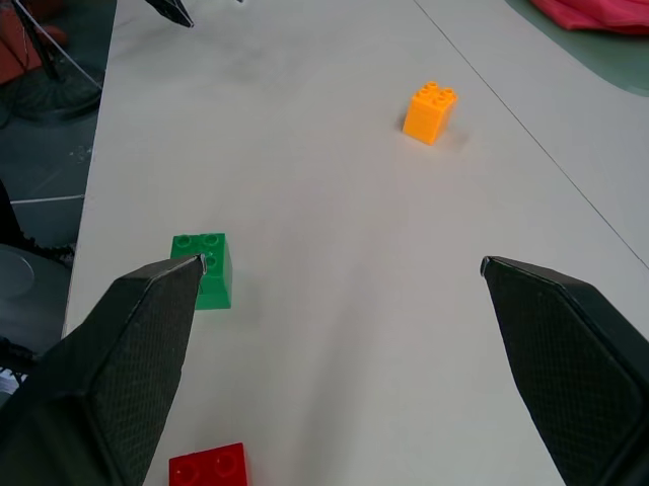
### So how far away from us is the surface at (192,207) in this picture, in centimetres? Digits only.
29.5

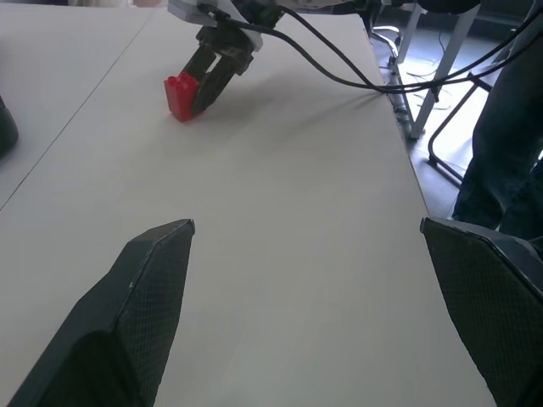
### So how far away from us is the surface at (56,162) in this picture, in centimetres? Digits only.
33.4

